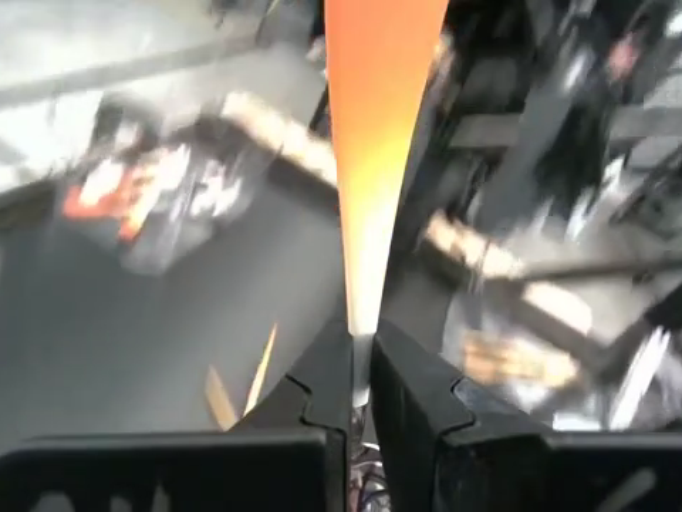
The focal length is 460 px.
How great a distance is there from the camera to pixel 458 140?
0.254 metres

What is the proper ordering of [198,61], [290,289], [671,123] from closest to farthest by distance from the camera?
[671,123], [290,289], [198,61]

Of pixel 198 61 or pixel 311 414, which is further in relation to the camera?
pixel 198 61

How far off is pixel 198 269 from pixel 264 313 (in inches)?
3.53

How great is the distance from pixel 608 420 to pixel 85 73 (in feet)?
9.019

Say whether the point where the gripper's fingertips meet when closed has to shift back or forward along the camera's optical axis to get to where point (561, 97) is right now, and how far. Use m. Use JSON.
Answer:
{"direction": "forward", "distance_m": 0.100}

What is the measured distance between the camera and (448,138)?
0.253 metres

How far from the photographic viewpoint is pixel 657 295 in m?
0.643

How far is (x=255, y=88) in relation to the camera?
3.185 m

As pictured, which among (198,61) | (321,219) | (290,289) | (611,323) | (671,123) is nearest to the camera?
(671,123)

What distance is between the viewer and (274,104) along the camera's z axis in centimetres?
310.5

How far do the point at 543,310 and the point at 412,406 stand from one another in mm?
740

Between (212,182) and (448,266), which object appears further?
(448,266)

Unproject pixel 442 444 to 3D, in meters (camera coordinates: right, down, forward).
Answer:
(0.013, 0.024, 0.058)

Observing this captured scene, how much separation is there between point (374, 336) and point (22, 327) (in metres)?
0.388

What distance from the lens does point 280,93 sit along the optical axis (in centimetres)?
331.4

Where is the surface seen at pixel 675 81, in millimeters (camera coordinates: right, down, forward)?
(150, -78, 213)

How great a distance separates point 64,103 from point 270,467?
2.565 metres

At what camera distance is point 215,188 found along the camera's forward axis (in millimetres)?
602

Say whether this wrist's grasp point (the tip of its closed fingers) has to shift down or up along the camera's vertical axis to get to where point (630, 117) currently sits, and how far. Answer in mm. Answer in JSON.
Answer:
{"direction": "up", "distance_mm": 84}

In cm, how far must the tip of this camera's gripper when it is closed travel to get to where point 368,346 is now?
1.7

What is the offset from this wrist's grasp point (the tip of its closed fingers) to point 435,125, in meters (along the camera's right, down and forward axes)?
(0.045, -0.089, 0.139)

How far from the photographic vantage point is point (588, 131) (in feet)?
0.711

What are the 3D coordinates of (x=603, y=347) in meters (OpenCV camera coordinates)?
(0.402, 0.141, 0.723)

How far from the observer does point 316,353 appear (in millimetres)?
84

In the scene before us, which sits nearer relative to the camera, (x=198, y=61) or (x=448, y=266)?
(x=448, y=266)

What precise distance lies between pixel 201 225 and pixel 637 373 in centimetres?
60.5
